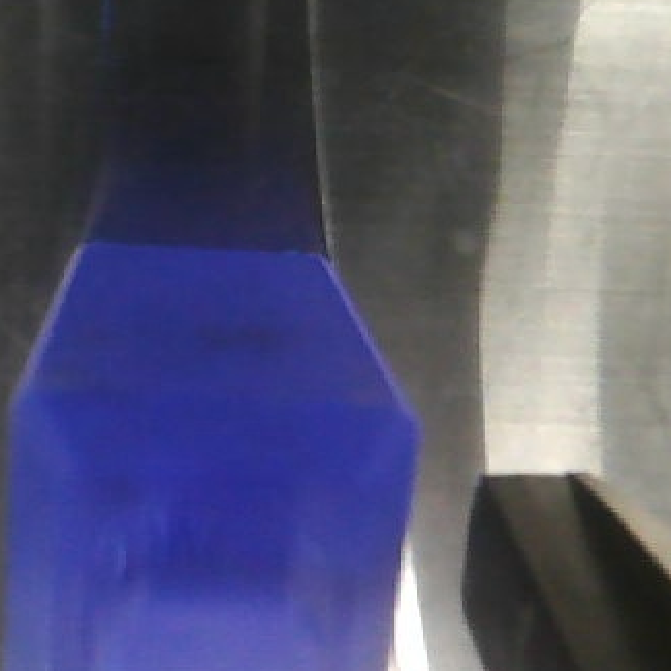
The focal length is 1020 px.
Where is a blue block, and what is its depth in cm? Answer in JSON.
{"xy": [215, 436], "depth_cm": 10.2}
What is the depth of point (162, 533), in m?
0.098
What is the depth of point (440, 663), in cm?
19.4
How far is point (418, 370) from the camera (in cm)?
18.0
